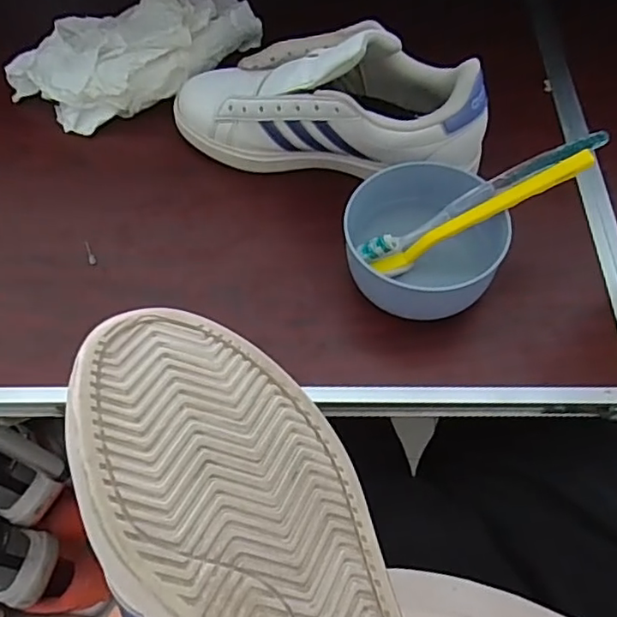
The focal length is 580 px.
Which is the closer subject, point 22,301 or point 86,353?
point 86,353

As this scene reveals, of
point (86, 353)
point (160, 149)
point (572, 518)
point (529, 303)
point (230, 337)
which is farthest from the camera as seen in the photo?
point (160, 149)

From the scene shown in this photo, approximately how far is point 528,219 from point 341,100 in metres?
0.174

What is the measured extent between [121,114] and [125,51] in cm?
5.2

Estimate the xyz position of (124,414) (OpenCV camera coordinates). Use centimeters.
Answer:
(-6.9, 4.0, 21.7)

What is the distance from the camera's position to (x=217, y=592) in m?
0.200

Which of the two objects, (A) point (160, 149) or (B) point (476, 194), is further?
(A) point (160, 149)

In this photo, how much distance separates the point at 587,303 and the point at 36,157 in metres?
0.457

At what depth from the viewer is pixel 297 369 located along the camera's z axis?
39.4cm

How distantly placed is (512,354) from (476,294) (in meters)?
0.048

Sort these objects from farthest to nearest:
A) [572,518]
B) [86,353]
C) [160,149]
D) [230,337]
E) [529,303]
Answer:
[160,149] → [529,303] → [572,518] → [230,337] → [86,353]

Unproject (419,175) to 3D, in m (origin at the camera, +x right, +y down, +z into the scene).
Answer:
(0.081, -0.097, 0.421)

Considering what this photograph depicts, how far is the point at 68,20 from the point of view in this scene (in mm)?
535

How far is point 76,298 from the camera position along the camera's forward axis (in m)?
0.430

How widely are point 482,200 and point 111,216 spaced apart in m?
0.287

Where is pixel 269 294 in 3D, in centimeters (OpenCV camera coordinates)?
(-2.9, -1.1, 43.5)

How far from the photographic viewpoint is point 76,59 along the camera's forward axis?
509 millimetres

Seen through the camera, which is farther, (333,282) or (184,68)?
(184,68)

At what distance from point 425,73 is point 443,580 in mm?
355

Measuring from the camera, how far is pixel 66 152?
0.496 m

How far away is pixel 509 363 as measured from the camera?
393 mm

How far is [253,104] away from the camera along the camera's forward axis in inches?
17.38

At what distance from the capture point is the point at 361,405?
1.293 feet
